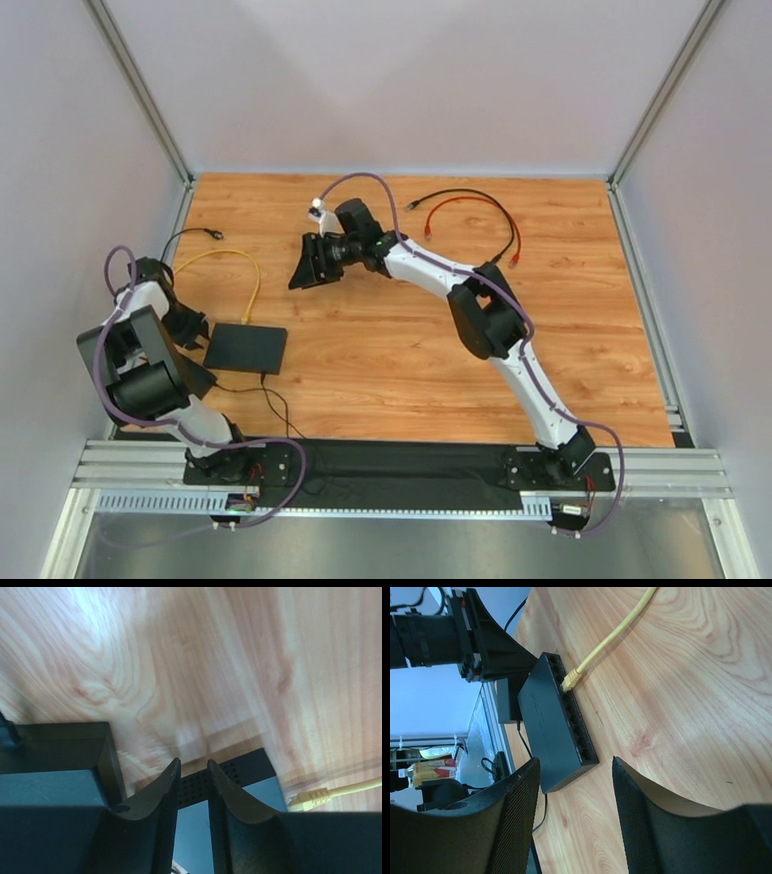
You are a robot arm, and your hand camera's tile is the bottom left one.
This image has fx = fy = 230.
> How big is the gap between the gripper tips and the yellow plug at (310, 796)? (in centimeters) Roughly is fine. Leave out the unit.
10
